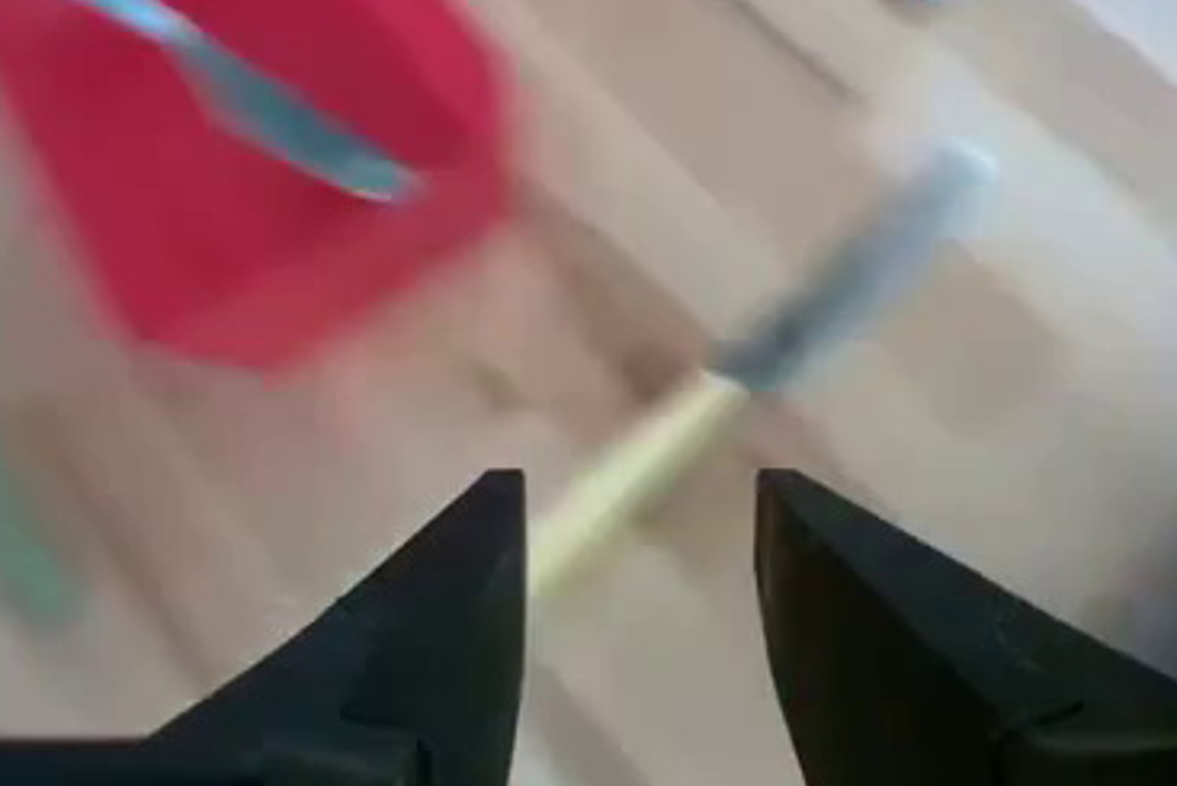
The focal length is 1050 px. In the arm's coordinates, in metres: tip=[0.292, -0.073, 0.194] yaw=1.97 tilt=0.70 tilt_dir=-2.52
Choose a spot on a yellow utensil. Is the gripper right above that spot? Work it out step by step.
Yellow utensil: at (649, 469)
Where the gripper would land: (727, 630)
Error right in the picture ≈ -0.021 m
Error up in the picture ≈ 0.045 m
Picture right, in the arm's axes = (cos(yaw), sin(yaw)) = (cos(1.97), sin(1.97)) = (-0.389, 0.921)
Picture up, in the arm's axes = (-sin(yaw), cos(yaw)) = (-0.921, -0.389)
Move = error right * picture right + error up * picture up = -0.021 * (-0.389, 0.921) + 0.045 * (-0.921, -0.389) = (-0.033, -0.037) m
Target = tip + move = (0.292, -0.073) + (-0.033, -0.037) = (0.259, -0.110) m
Distance to move = sqrt((-0.033)^2 + (-0.037)^2) = 0.050 m
Lined up (within 0.02 m)? 0.050 >= 0.02, so no
